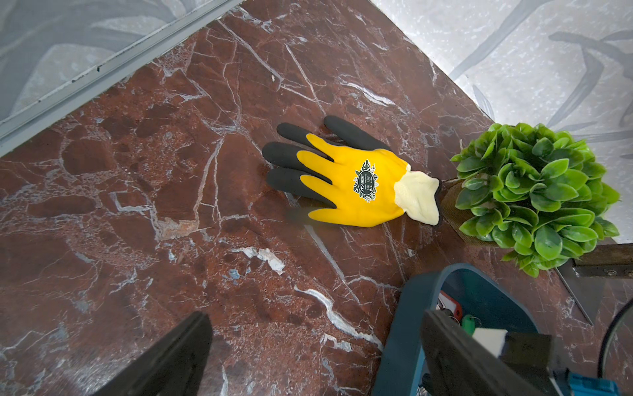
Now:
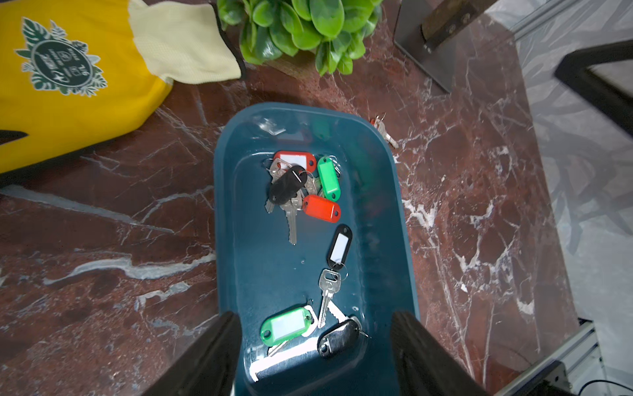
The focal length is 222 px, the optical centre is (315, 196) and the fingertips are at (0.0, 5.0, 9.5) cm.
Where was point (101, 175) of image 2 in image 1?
[343, 242]
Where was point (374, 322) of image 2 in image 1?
out of view
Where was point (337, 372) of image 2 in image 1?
out of view
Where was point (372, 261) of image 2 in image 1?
out of view
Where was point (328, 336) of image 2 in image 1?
out of view
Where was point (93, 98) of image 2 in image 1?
[367, 203]
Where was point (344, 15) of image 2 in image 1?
[560, 250]
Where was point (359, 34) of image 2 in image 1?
[558, 261]
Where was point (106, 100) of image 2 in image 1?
[371, 207]
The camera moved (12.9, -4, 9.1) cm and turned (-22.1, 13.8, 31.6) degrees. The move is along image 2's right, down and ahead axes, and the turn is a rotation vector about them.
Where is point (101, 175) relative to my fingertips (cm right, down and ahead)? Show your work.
In image 1: (343, 242)
Lens distortion: small
Corrected for the turn = (343, 242) rotated by (22.1, -13.8, -31.6) degrees = (288, 152)
Shift in x = 288 - 101 = 187 px
Pixels from centre = 288 - 315 = -27 px
Depth = (focal length * move right - pixels from centre * move ahead) / shift = (222 * 12.9 - (-27) * 9.1) / 187 = (2863.8 - (-245.7)) / 187 = 3109.5 / 187 = 16.6 cm
Right of the camera = (x - centre x) * depth / focal length = (101 - 315) * 16.6 / 222 = -16.0 cm
Down from the camera = (y - centre y) * depth / focal length = (175 - 196) * 16.6 / 222 = -1.6 cm
Offset = (right, down, depth) - fingertips = (-16.0, -1.6, 16.6) - (0.0, 5.0, 9.5) = (-16.0, -6.6, 7.1) cm
Would the fingertips close on that exact spot? no
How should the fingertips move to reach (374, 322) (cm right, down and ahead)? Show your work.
In image 1: out of view, so can't triangulate
Depth by eye: about 23.7 cm
Right of the camera: about 6.3 cm
Down from the camera: about 12.5 cm
Offset = (right, down, depth) - fingertips = (6.3, 12.5, 23.7) - (0.0, 5.0, 9.5) = (6.3, 7.5, 14.2) cm
Would the fingertips close on that exact spot? no
